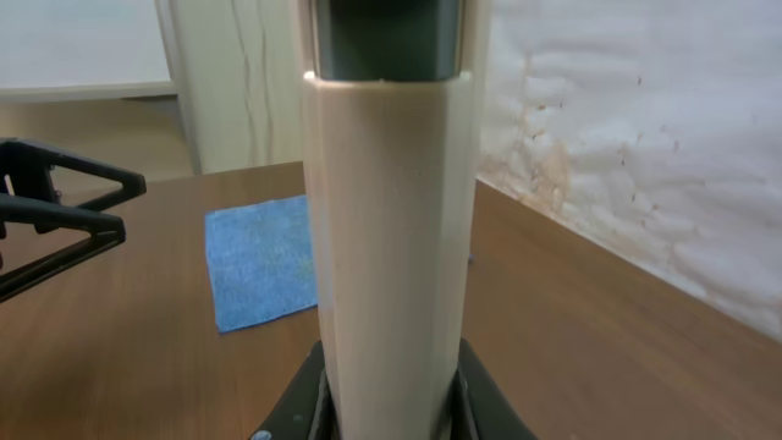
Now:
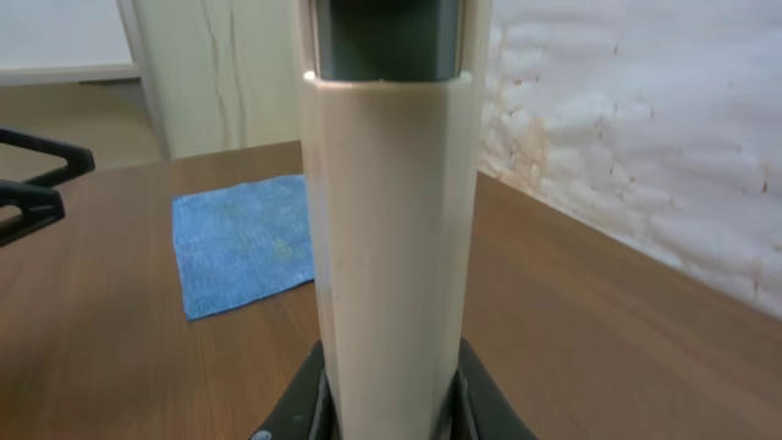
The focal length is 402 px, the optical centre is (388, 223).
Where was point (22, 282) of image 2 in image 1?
[69, 290]
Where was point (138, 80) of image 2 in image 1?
[175, 96]
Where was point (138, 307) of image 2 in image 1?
[174, 318]
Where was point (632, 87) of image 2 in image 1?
[655, 117]
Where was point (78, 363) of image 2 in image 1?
[120, 370]
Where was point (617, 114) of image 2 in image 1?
[640, 142]
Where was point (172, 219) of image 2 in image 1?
[205, 233]
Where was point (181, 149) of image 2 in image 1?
[212, 164]
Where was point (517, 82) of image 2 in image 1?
[540, 108]
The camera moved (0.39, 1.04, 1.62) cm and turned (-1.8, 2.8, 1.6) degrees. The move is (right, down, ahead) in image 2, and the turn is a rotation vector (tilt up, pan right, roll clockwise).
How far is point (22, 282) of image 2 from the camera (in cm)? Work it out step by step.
In image 1: (69, 290)
Lens distortion: small
Corrected for the turn = (69, 290) rotated by (1.8, -2.8, -1.6) degrees = (39, 289)
Shift in x = 39 − 22 = 17 px
Pixels from centre = 39 − 388 = -349 px
Depth = (focal length × move right − pixels from centre × move ahead) ÷ shift = (402 × 0.39 − (-349) × 1.62) ÷ 17 = (156.78 − (-565.38)) ÷ 17 = 722.16 ÷ 17 = 42.5 cm
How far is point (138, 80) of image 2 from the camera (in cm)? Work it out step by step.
In image 1: (175, 96)
Lens distortion: small
Corrected for the turn = (175, 96) rotated by (1.8, -2.8, -1.6) degrees = (143, 85)
Shift in x = 143 − 138 = 5 px, too small to triangulate
Depth by eye ≈ 124.9 cm
